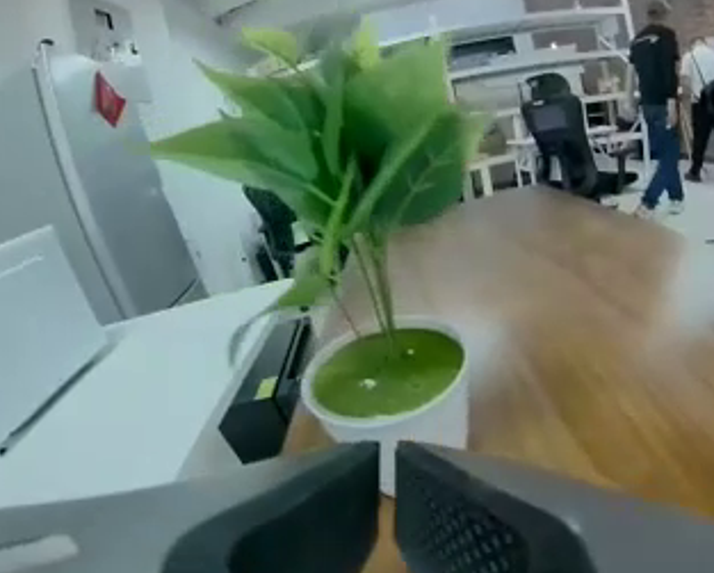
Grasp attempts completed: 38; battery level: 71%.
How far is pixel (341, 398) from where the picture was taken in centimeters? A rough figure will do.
20
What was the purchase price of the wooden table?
The photo cannot show this.
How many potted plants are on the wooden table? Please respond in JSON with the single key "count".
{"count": 1}
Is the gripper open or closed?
Almost fully closed.
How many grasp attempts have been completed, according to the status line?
38 grasp attempts
